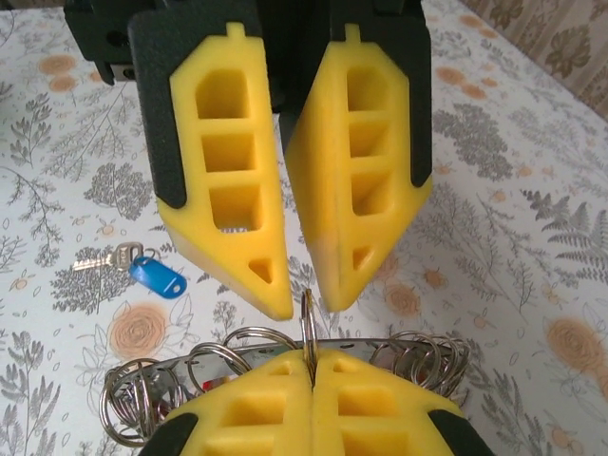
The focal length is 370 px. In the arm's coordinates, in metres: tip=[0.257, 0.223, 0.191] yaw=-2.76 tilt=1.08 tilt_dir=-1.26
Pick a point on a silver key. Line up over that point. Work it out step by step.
Silver key: pixel (121, 258)
Where the gripper would land: (276, 448)
Offset right in the image ≈ -0.131 m
Offset up in the image ≈ 0.132 m
Image right, in the arm's axes = (cos(yaw), sin(yaw)) = (cos(-2.76), sin(-2.76)) = (-0.928, -0.372)
Image up, in the arm's axes = (-sin(yaw), cos(yaw)) = (0.372, -0.928)
Move = offset right * image right + offset up * image up = -0.131 * (-0.928, -0.372) + 0.132 * (0.372, -0.928) = (0.171, -0.074) m
Goal = tip + move = (0.257, 0.223) + (0.171, -0.074) = (0.428, 0.149) m
Distance to move = sqrt(0.171^2 + (-0.074)^2) = 0.186 m
Lined up before moving (within 0.02 m)? 0.186 >= 0.02, so no
